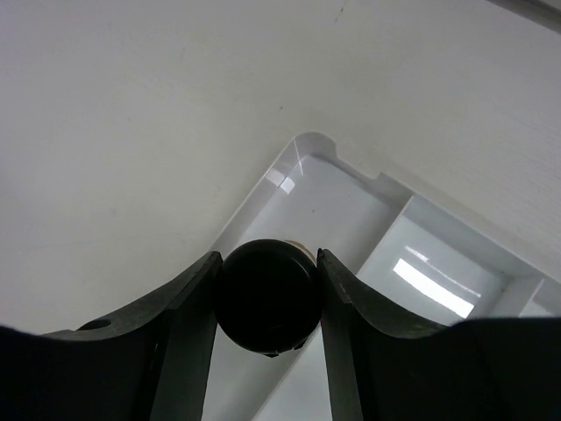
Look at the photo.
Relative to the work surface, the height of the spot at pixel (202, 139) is 0 inches.
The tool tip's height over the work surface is 4 inches.
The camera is 9 inches above the work surface.
